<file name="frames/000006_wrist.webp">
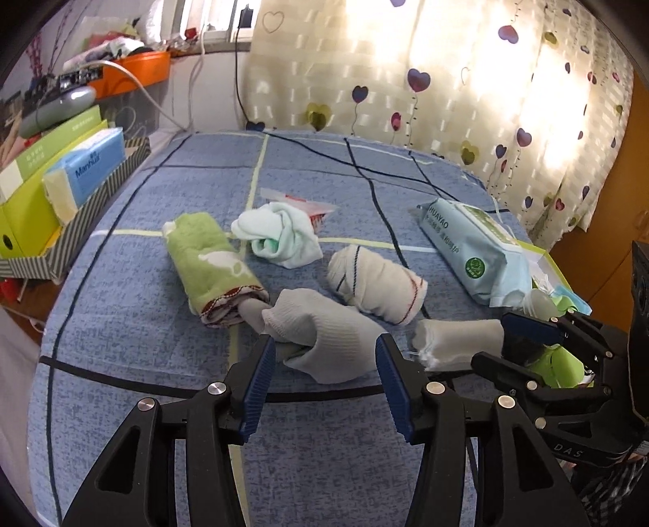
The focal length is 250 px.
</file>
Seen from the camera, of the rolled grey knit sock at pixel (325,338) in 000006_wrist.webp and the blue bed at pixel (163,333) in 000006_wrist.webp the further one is the blue bed.
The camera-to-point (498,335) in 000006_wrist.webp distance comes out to 191 mm.
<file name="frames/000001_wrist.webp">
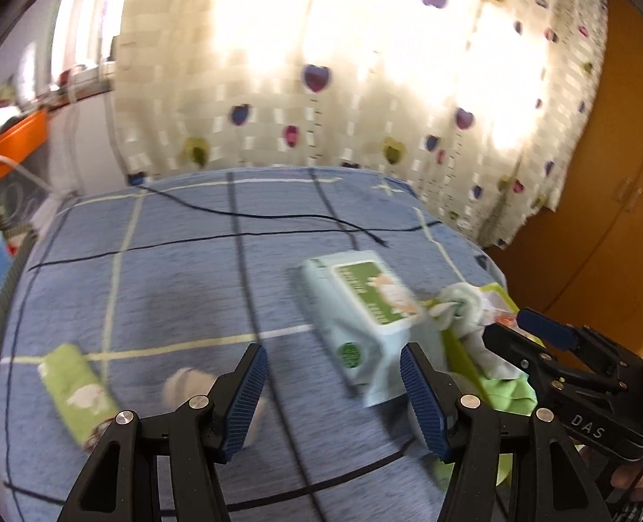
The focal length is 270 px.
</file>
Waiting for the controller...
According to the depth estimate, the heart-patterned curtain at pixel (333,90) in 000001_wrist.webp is 480 mm from the camera.
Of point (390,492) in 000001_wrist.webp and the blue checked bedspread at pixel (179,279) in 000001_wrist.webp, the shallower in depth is point (390,492) in 000001_wrist.webp.
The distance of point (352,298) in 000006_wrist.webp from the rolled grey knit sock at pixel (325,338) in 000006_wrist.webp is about 65 mm.
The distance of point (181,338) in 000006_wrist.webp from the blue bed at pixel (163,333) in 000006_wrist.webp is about 15 mm.
